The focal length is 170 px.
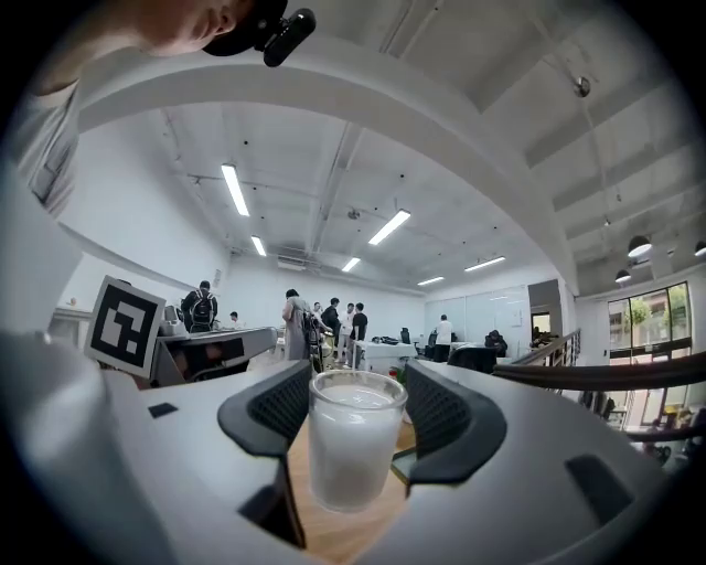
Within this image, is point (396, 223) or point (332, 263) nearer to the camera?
point (396, 223)

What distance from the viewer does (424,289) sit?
7011 mm

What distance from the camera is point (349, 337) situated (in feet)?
14.05

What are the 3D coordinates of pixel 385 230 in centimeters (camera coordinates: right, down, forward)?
(52.4, -92.6, 291.7)

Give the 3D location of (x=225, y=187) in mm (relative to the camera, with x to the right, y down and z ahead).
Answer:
(-2672, -1925, 2619)

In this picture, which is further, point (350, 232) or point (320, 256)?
point (320, 256)

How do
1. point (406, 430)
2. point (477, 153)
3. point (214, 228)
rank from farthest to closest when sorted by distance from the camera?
point (214, 228) > point (477, 153) > point (406, 430)

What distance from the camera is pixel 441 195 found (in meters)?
2.99

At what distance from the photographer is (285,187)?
9.228 ft

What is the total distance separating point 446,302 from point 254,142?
7368 millimetres

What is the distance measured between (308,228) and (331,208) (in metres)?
1.25

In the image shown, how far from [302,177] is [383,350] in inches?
151.45

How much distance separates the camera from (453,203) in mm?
3132

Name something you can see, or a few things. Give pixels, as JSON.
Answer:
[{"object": "frosted white cup", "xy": [353, 440]}]

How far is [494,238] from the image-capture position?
3986 mm

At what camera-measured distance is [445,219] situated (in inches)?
144.80

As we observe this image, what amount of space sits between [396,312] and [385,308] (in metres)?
0.53

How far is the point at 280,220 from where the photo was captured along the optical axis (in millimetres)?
3926
